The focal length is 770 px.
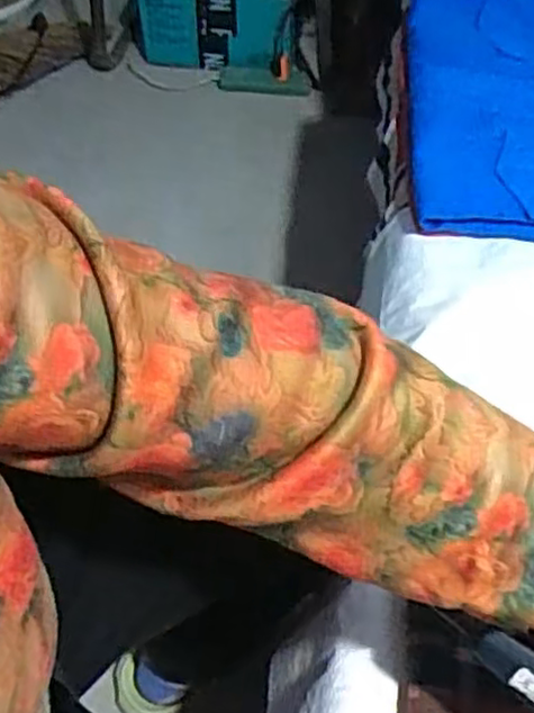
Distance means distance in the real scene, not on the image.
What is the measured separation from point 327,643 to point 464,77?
0.53 metres

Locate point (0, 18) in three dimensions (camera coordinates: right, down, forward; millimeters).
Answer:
(-527, -668, 1501)

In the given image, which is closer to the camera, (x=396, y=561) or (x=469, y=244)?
(x=396, y=561)

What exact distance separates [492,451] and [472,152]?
0.42 m

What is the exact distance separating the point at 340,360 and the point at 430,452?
0.163 feet

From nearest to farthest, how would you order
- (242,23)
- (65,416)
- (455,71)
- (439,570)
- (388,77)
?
(65,416)
(439,570)
(455,71)
(388,77)
(242,23)

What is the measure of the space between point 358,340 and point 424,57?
0.55m

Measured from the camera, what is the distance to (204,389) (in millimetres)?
268

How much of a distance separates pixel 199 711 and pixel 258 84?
107.5cm

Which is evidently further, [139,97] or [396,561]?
[139,97]

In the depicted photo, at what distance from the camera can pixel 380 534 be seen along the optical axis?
0.33 meters

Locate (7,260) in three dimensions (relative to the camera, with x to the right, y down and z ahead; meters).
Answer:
(-0.077, -0.029, 0.226)

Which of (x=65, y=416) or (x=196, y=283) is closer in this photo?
(x=65, y=416)

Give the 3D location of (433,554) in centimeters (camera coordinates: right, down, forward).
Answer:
(6.8, 8.1, 32.0)

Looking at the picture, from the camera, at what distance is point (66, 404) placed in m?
0.25

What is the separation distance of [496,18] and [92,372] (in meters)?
0.74

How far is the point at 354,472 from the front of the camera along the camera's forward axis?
30.4 centimetres

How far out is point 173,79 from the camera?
1.46 m

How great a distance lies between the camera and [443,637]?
1.499 feet

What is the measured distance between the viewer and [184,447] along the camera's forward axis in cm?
27.1

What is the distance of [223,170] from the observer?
1381 millimetres

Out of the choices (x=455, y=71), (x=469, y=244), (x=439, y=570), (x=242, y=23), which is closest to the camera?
(x=439, y=570)

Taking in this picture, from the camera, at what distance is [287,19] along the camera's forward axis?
1323 millimetres
